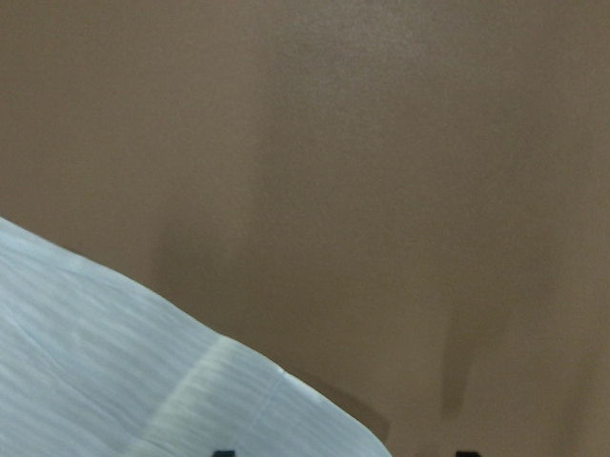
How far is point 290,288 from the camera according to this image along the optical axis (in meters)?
0.166

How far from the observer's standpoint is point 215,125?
16.4cm

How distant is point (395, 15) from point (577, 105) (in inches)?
3.04

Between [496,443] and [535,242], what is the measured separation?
0.079 metres

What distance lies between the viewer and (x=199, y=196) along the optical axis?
0.540 feet

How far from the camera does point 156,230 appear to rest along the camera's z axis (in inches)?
6.47

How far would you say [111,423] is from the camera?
0.163 m

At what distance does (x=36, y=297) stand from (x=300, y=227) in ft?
0.330

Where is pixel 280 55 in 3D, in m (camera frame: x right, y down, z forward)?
(-0.009, -0.064, 0.164)

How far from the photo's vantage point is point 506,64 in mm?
166

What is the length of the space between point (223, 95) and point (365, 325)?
10.1 centimetres

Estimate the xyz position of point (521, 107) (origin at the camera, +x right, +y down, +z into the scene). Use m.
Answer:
(0.082, -0.046, 0.167)

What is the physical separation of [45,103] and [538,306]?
200 millimetres

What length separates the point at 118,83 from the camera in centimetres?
16.3

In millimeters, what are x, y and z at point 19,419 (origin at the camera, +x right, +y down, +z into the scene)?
(-106, 71, 162)

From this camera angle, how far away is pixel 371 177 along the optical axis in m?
0.166

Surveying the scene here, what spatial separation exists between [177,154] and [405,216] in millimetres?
88

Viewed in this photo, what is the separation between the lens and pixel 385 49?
16.5cm
